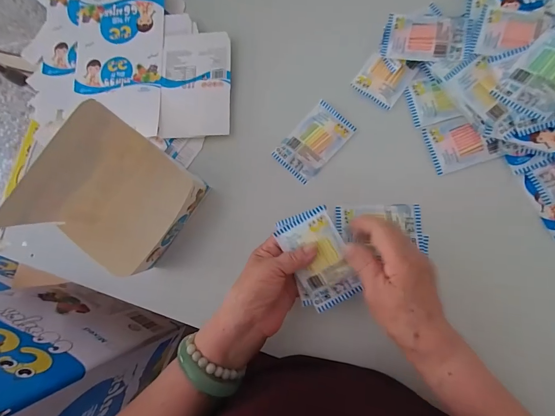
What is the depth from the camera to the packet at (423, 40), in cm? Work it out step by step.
Edges: (382, 36), (466, 40)
Actual span across the line of sight ≈ 10.8 cm
Span in the image = √((466 - 382)² + (40 - 36)²) = 84 px
Focal length ≈ 310 px
Distance = focal length · actual span / span in the image = 310 · 10.8 / 84 = 39.9 cm
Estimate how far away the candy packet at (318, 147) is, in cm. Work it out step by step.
Edges: (339, 113), (287, 169)
Actual span across the line of sight ≈ 10.4 cm
Span in the image = √((339 - 287)² + (169 - 113)²) = 76 px
Distance = focal length · actual span / span in the image = 310 · 10.4 / 76 = 42.4 cm
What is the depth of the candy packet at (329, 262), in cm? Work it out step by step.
Edges: (297, 214), (337, 304)
Actual span across the line of sight ≈ 10.8 cm
Span in the image = √((337 - 297)² + (304 - 214)²) = 98 px
Distance = focal length · actual span / span in the image = 310 · 10.8 / 98 = 34.2 cm
